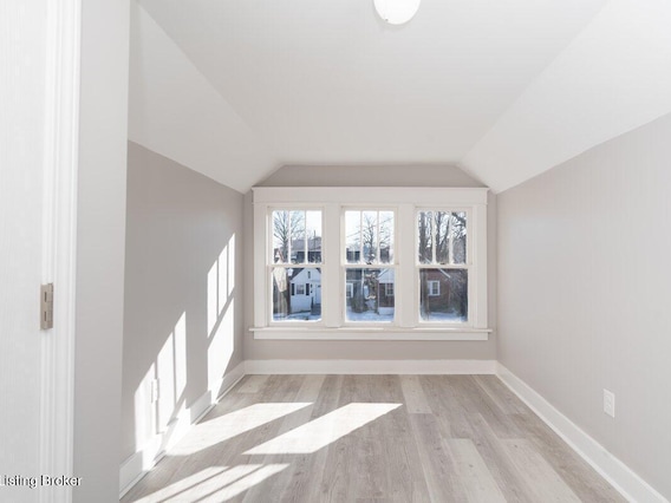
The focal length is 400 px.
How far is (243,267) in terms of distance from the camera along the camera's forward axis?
444 centimetres

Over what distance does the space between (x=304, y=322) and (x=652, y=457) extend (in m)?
3.18

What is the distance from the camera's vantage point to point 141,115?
217cm

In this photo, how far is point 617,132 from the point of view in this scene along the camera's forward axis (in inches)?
91.8

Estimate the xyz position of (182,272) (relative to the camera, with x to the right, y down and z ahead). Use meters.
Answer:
(-1.12, 0.15, 2.88)

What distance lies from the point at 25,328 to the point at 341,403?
9.81 feet

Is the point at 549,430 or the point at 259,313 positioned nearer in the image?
the point at 549,430

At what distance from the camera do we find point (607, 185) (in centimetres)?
245

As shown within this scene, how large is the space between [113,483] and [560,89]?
2.77 m

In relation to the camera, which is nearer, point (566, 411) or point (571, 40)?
point (571, 40)

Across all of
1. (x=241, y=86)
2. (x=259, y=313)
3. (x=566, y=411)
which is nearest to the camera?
(x=241, y=86)

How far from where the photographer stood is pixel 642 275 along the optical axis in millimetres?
2145

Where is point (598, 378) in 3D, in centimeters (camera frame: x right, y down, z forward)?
(166, 80, 254)

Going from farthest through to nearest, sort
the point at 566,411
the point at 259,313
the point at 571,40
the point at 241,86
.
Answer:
the point at 259,313, the point at 566,411, the point at 241,86, the point at 571,40

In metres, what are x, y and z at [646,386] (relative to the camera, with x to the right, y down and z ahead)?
(1.62, 0.71, 2.11)

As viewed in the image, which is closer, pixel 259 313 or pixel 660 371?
pixel 660 371

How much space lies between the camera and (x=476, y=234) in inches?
176

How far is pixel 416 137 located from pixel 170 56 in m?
2.14

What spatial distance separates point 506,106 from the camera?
2.78m

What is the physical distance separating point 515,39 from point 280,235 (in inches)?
125

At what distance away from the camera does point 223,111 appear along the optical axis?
2701 millimetres

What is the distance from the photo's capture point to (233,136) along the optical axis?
310 cm

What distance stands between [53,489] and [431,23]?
7.06ft
